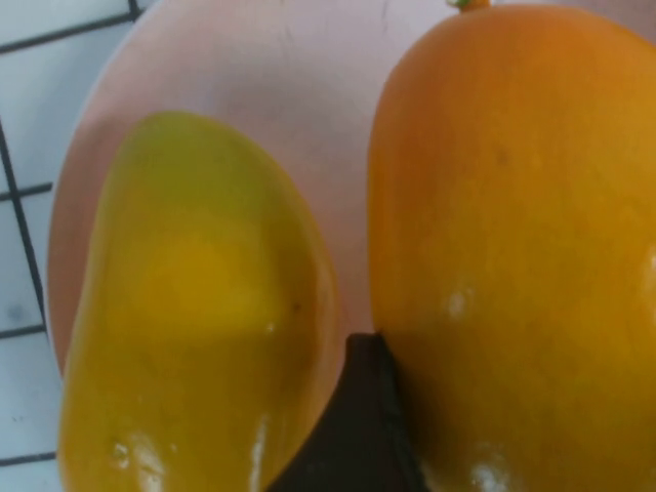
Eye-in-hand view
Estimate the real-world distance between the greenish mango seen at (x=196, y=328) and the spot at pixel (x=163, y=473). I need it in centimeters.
2.9 cm
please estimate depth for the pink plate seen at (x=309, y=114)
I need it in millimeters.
174 mm
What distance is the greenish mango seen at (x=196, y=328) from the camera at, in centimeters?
12.3 cm
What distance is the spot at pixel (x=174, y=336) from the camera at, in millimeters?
123 mm
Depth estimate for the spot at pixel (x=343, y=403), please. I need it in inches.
3.4 in
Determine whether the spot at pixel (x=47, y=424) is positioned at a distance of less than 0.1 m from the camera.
no
